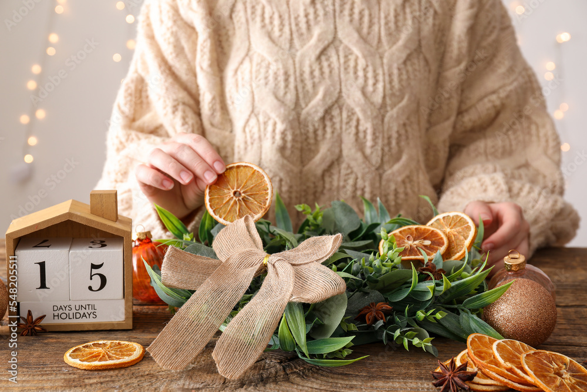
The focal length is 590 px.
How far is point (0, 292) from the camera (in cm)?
54.2
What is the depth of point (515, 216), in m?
0.747
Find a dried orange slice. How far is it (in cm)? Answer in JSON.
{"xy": [104, 355], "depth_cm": 50.0}
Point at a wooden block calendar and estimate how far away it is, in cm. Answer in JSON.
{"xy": [73, 265], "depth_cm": 55.3}
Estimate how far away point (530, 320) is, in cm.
51.6
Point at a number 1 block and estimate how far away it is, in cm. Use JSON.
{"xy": [43, 269], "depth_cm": 55.2}
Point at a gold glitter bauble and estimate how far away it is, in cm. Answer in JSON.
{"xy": [523, 312], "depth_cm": 51.8}
